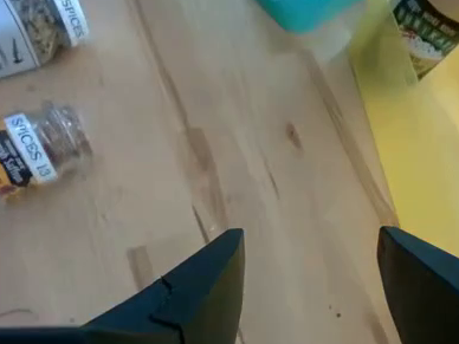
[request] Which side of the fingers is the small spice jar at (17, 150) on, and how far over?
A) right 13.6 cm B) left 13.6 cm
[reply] B)
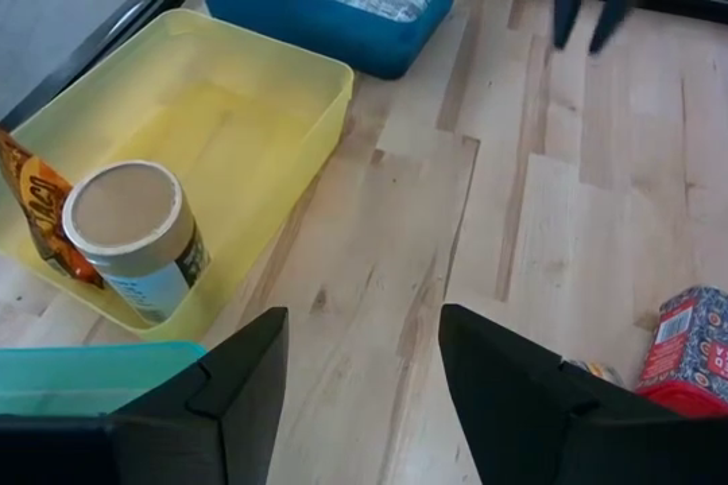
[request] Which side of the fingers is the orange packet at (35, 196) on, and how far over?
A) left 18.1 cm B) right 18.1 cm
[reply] A)
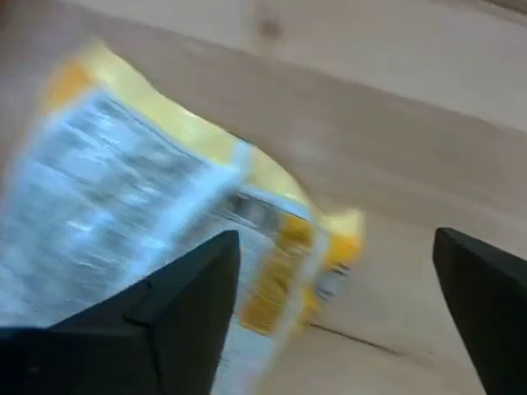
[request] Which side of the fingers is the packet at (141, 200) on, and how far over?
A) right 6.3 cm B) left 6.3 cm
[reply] B)
